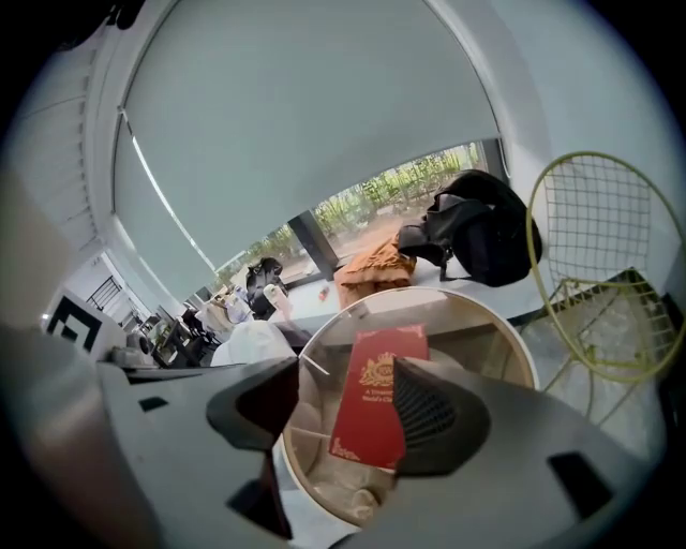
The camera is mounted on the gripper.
depth of the spot at 211,281
Measure in centimetres. Roughly is fine. About 114 centimeters from the camera.
Depth of the spot at 251,158 from the viewer? Measure in centimetres. Roughly is fine. Roughly 51 centimeters.
How far off is the book located at 377,402 from whoever took this picture? Measure in centimetres. Roughly is fine. Answer "not visible" if you can't see it. Close to 24 centimeters.
